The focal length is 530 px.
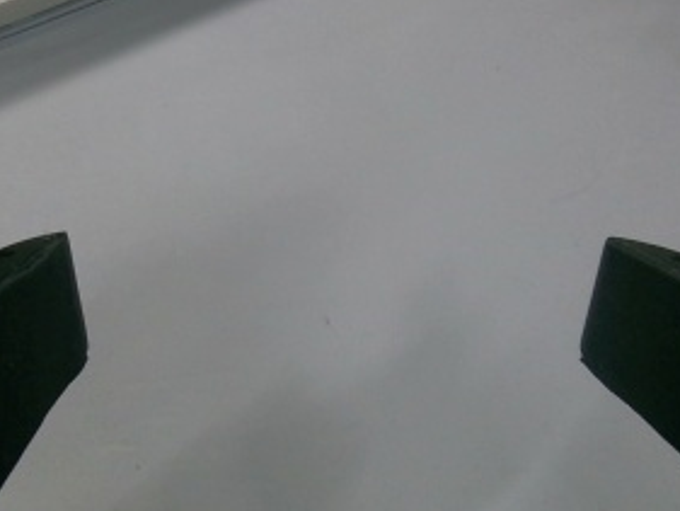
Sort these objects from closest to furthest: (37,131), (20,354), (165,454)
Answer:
(20,354) → (165,454) → (37,131)

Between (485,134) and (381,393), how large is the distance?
0.116 metres

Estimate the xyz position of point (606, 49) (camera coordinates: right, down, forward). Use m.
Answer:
(0.120, -0.093, 0.249)

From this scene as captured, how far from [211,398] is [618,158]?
17.2cm

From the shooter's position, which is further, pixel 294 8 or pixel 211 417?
pixel 294 8

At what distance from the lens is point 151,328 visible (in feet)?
0.491

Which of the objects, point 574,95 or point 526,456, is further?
point 574,95

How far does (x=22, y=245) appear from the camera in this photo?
82 mm

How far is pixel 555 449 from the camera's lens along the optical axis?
0.458 ft

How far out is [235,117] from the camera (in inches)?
8.12

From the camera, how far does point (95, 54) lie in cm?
22.4

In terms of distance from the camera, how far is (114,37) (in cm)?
23.2

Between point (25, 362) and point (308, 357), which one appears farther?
point (308, 357)

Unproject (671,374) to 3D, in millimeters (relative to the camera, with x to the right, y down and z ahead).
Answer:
(48, 17, 80)

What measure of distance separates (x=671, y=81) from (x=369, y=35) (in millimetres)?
132

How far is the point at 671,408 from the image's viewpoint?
0.080 m

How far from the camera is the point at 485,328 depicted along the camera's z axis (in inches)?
6.27

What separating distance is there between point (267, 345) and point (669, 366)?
3.87 inches

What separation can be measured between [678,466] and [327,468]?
0.296 ft

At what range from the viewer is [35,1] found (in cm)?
22.3

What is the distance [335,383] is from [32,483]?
0.264 feet

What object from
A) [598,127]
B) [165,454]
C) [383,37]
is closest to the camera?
[165,454]

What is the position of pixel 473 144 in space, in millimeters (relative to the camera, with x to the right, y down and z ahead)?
(50, -42, 206)
